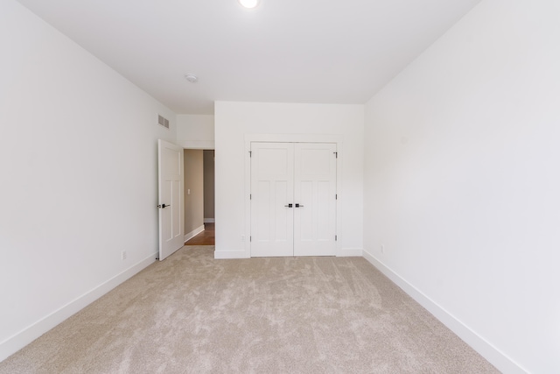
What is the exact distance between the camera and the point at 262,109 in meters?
3.39

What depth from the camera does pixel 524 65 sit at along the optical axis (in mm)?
1274

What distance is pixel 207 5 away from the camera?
5.14ft

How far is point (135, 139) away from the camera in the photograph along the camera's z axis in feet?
9.36

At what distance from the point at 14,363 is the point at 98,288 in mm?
826

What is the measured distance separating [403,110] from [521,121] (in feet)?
4.14

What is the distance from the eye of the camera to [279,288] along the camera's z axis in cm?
247

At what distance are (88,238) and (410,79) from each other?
12.6 ft

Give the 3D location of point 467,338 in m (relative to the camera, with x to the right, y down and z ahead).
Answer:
(1.46, 1.18, 1.62)

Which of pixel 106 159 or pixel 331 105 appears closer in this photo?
pixel 106 159

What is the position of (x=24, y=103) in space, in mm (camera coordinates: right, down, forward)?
(-1965, -640, 1604)

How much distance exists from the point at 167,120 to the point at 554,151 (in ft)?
14.4

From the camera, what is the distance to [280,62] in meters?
2.27

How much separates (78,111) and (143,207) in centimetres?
141

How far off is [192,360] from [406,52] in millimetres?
3282

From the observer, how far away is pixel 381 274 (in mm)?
2812

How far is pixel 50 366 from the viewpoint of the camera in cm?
142

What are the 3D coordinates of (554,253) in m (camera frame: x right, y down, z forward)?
(1.50, 0.36, 1.14)

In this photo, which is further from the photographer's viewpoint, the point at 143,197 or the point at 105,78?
the point at 143,197

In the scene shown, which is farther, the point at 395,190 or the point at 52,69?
the point at 395,190

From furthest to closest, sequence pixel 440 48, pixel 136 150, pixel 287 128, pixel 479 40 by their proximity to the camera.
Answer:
pixel 287 128 → pixel 136 150 → pixel 440 48 → pixel 479 40

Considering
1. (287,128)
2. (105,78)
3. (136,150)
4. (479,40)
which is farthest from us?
(287,128)

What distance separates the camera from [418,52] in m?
2.13
